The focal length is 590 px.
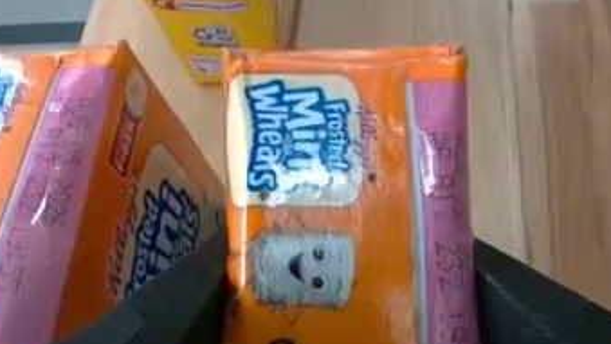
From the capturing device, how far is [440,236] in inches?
3.35

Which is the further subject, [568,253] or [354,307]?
[568,253]

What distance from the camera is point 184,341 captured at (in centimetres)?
6.6

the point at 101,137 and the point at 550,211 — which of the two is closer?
the point at 101,137

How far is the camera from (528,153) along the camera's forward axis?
1.215ft

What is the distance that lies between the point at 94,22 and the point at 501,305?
0.253 m

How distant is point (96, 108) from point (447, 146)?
2.52 inches

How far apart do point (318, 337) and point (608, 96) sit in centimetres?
36.0

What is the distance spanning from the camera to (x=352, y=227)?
8.5 cm

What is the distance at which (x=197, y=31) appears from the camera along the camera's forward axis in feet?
0.699

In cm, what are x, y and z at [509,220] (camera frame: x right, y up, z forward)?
(7.2, -1.7, 20.8)

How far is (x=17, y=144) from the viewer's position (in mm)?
103

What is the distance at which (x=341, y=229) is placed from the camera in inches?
3.35

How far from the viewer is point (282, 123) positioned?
89mm

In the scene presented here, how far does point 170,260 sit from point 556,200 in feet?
0.936

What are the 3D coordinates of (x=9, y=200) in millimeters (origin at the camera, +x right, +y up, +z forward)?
(-50, -5, 98)

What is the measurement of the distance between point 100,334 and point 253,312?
0.92 inches

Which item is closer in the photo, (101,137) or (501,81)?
(101,137)

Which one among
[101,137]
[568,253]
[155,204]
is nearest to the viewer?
[101,137]

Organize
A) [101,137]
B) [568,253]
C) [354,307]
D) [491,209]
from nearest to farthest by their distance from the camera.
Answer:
[354,307] → [101,137] → [491,209] → [568,253]

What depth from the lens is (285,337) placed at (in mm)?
82

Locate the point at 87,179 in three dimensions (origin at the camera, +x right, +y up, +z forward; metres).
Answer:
(-0.039, -0.001, 0.103)

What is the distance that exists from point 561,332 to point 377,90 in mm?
42
